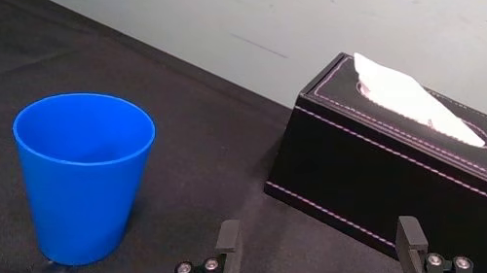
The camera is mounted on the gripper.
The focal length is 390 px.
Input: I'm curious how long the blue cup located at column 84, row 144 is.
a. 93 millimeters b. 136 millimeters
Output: a
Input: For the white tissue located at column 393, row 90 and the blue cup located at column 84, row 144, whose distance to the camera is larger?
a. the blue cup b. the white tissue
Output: b
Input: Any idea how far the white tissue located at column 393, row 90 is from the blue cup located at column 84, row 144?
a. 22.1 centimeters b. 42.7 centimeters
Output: a
